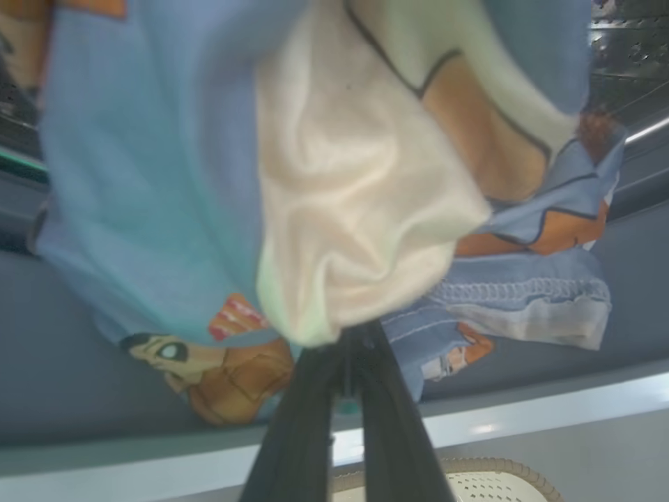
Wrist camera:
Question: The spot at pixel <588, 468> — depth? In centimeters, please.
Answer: The z-distance from the camera to the spot at pixel <588, 468> is 39.2 centimeters.

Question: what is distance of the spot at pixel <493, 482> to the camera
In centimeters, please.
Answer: The distance between the lens and the spot at pixel <493, 482> is 27.5 centimeters.

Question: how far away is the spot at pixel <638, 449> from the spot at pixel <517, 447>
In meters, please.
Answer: The estimated distance from the spot at pixel <638, 449> to the spot at pixel <517, 447> is 0.184 meters.

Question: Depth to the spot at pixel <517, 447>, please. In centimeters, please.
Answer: The spot at pixel <517, 447> sits 39.5 centimeters from the camera.

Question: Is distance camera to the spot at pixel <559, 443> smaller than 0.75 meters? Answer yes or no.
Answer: Yes.

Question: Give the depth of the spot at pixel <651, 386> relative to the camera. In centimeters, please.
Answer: Relative to the camera, the spot at pixel <651, 386> sits at a depth of 15.4 centimeters.

